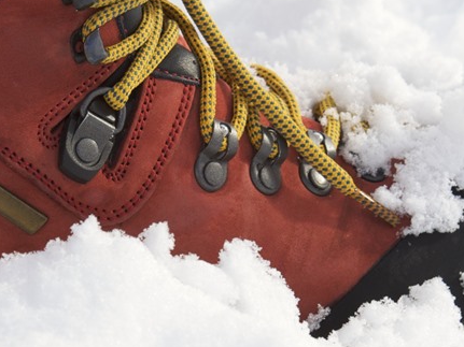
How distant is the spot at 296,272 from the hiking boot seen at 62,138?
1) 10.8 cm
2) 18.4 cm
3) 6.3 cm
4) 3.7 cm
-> 1)
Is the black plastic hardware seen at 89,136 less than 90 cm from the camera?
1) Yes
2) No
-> 1)
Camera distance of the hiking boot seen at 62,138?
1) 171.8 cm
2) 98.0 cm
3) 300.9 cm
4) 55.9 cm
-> 4)
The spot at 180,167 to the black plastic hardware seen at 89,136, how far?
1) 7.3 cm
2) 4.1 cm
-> 2)
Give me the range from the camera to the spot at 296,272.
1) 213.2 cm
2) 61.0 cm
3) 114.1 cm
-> 2)
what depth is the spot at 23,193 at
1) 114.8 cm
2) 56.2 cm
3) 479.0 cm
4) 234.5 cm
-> 2)
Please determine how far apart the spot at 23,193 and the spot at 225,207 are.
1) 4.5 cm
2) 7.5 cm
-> 2)
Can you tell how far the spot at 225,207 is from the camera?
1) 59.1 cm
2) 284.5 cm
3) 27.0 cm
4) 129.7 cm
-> 1)
